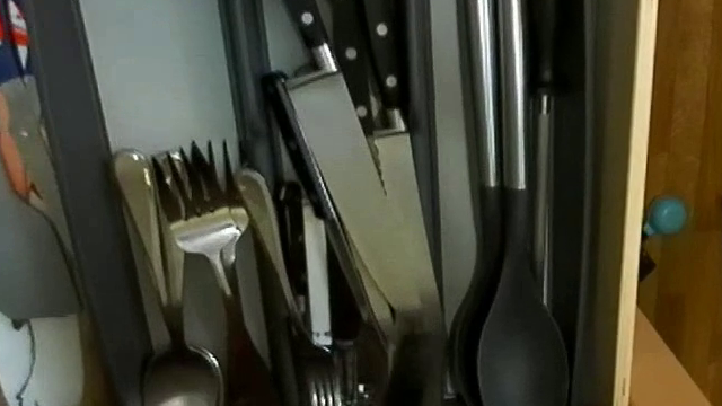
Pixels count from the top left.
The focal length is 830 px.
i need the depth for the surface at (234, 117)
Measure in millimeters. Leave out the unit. 592
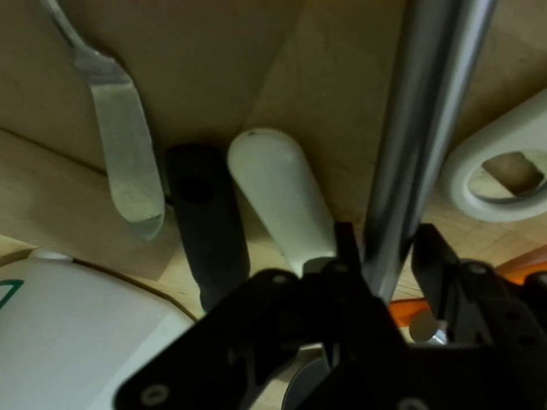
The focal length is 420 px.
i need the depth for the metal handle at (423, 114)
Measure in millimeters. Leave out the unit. 118
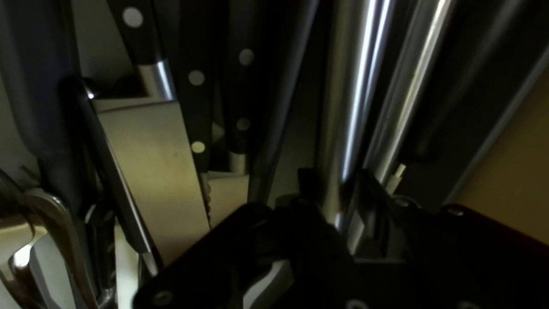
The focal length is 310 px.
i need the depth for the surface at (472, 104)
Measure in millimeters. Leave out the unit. 163
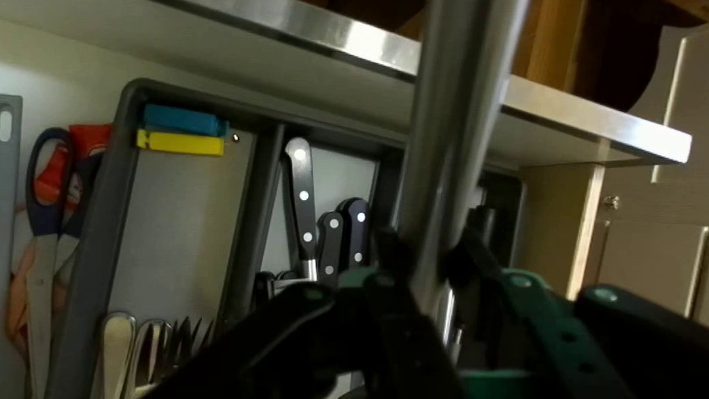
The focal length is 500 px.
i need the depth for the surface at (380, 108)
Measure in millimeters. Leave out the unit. 367
